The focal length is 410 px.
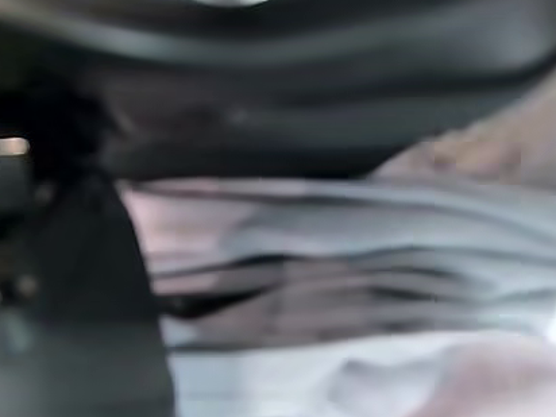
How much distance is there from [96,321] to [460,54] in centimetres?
6.7

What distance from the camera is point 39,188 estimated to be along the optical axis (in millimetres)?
50

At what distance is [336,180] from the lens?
95 mm

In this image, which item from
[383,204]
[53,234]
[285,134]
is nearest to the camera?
[53,234]

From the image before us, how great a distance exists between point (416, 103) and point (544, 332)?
91 millimetres

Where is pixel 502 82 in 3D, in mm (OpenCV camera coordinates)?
(38, -21, 74)

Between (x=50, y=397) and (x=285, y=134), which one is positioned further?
(x=285, y=134)

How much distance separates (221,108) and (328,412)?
2.95 inches

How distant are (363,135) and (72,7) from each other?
0.168 ft

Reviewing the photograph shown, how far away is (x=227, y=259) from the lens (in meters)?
0.094

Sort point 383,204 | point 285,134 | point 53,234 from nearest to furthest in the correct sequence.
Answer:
point 53,234 → point 285,134 → point 383,204

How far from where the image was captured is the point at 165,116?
65mm

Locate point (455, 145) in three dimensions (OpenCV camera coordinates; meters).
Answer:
(0.060, -0.021, 0.145)

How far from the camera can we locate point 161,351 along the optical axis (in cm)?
6.2

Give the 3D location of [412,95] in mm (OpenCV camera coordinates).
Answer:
(22, -18, 72)

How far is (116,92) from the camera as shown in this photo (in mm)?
59

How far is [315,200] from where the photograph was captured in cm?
9.6

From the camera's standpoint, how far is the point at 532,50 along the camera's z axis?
7.0 centimetres

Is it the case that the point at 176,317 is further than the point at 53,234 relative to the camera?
Yes

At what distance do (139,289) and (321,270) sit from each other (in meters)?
0.050

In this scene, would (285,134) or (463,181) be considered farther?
(463,181)

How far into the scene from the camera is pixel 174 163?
0.252 ft
